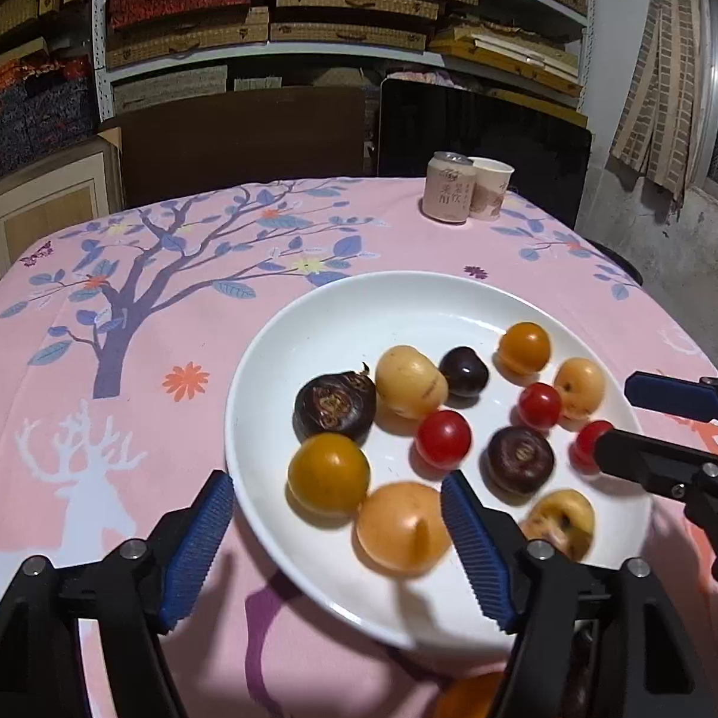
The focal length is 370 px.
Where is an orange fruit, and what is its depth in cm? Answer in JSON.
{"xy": [328, 473], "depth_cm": 15.0}
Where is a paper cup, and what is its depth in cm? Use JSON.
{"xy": [489, 180], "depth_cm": 41.1}
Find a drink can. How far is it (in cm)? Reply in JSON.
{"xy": [449, 186], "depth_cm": 40.1}
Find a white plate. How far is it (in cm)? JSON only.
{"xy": [342, 326], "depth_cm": 25.1}
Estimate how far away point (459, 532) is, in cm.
9.7
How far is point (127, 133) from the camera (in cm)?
84.0
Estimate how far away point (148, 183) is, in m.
0.972
